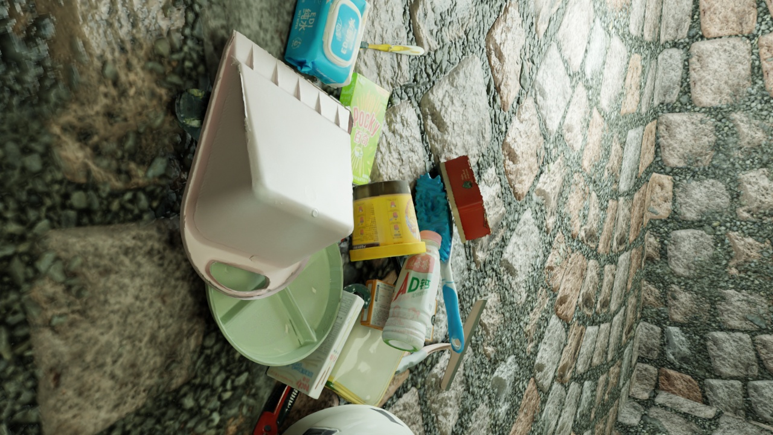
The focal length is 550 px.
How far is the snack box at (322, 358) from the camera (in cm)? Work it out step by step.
Edges: (344, 290), (295, 389)
Real size across the view ≈ 16.3 cm
Size in pixels = √((344 - 295)² + (389 - 290)²) = 110 px
Depth = focal length × real size / size in pixels = 550 × 16.3 / 110 = 81.5 cm
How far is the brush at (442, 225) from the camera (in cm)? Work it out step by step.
Edges: (426, 173), (457, 352)
Real size across the view ≈ 32.7 cm
Size in pixels = √((457 - 426)² + (352 - 173)²) = 182 px
Depth = focal length × real size / size in pixels = 550 × 32.7 / 182 = 98.8 cm
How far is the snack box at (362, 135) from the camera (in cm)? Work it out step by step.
Edges: (375, 83), (353, 183)
Real size across the view ≈ 15.6 cm
Size in pixels = √((375 - 353)² + (183 - 83)²) = 102 px
Depth = focal length × real size / size in pixels = 550 × 15.6 / 102 = 84.1 cm
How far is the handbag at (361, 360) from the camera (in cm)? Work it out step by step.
Edges: (381, 331), (346, 401)
Real size across the view ≈ 13.0 cm
Size in pixels = √((381 - 346)² + (401 - 331)²) = 78 px
Depth = focal length × real size / size in pixels = 550 × 13.0 / 78 = 91.7 cm
